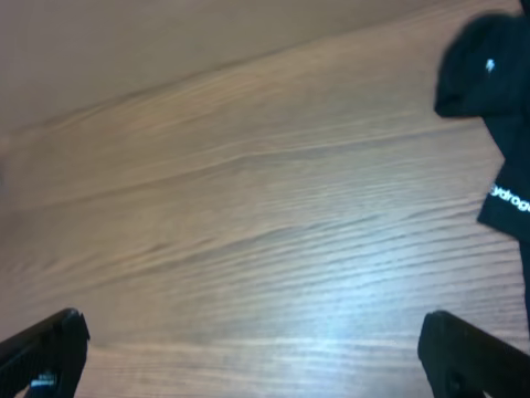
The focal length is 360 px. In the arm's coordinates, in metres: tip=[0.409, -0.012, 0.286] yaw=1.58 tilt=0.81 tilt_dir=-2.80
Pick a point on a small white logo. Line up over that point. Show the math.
Small white logo: at (497, 192)
Spot straight below the gripper: (348, 320)
Gap right in the picture ≈ 0.150 m
Gap up in the picture ≈ 0.117 m
Picture right, in the arm's axes = (cos(yaw), sin(yaw)) = (cos(1.58), sin(1.58)) = (-0.009, 1.000)
Picture up, in the arm's axes = (-sin(yaw), cos(yaw)) = (-1.000, -0.009)
Move = gap right × picture right + gap up × picture up = 0.150 × (-0.009, 1.000) + 0.117 × (-1.000, -0.009) = (-0.118, 0.149) m
Goal = tip + move = (0.409, -0.012) + (-0.118, 0.149) = (0.291, 0.137) m
Distance to move = √((-0.118)² + 0.149²) = 0.190 m
Lined up already (within 0.02 m)? 0.190 ≥ 0.02, so no
